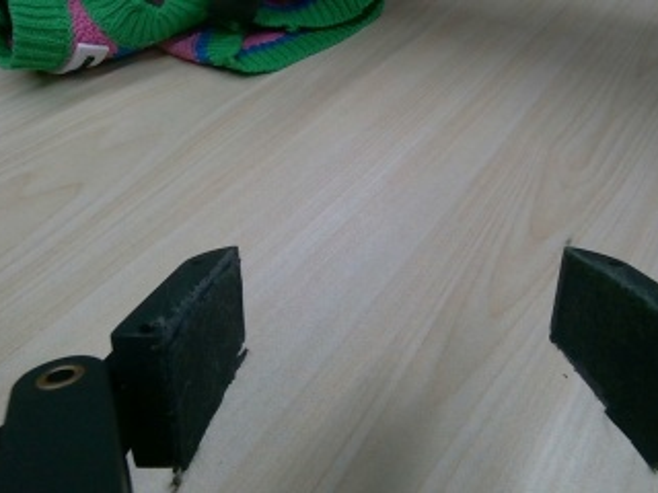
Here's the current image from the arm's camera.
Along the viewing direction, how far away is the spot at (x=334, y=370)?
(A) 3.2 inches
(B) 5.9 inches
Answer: B
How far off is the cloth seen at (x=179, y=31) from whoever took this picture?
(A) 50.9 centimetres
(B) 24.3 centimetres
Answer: B
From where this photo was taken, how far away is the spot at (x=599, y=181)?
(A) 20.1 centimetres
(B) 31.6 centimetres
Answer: A
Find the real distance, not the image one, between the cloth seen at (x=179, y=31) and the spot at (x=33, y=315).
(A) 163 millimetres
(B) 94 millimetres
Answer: A
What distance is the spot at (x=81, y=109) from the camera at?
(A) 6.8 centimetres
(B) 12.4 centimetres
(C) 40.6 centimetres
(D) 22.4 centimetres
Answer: D
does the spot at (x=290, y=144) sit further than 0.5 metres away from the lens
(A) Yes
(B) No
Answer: B
